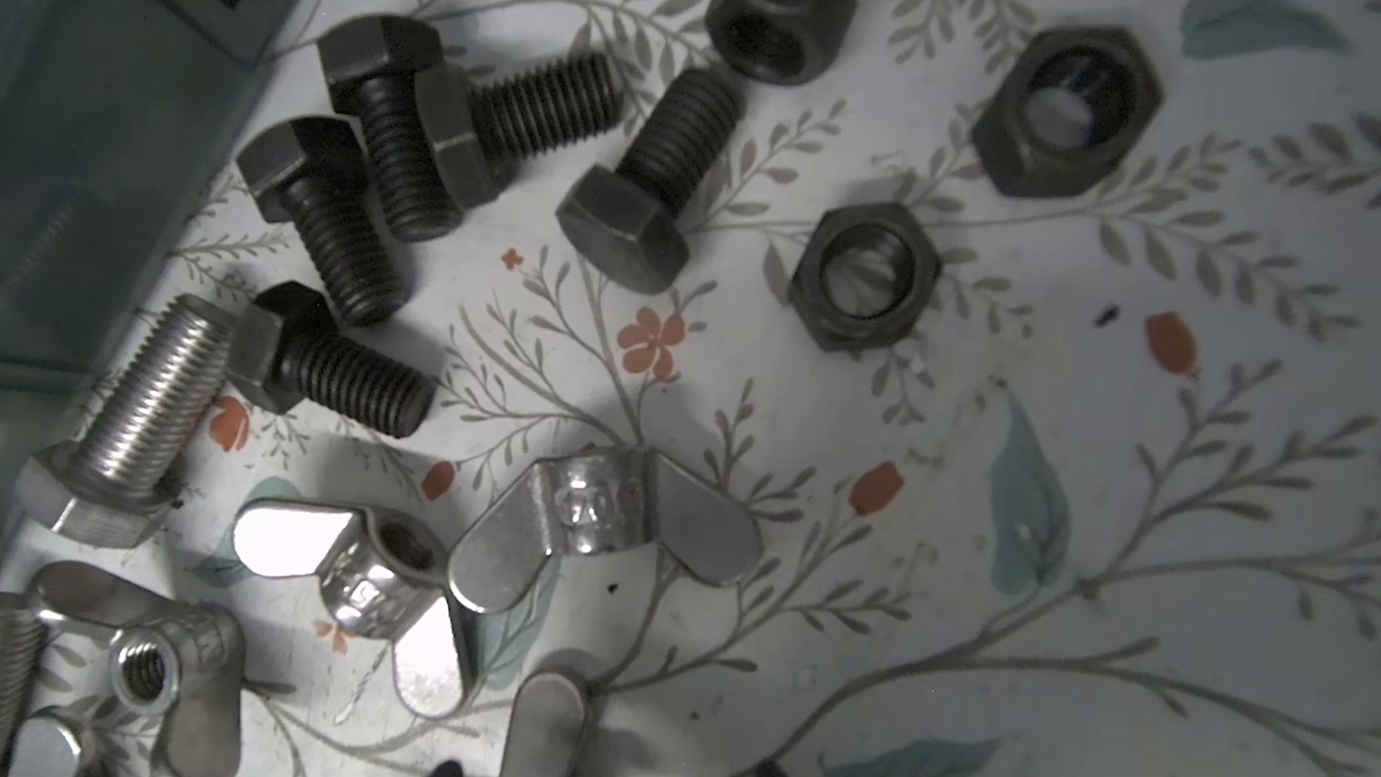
> Hey, how wide's the black nut at <1077, 100> (cm)?
2.0 cm
> Estimate how far from the lens the black nut at <1077, 100> is. Use cm.
9.8 cm
